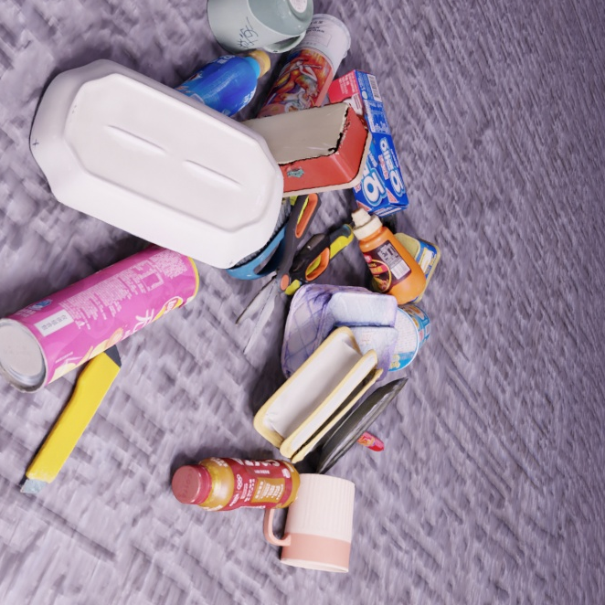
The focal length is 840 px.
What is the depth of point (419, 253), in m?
1.248
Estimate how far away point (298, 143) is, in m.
0.939
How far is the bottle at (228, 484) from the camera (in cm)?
93.3
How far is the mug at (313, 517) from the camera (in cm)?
103.2
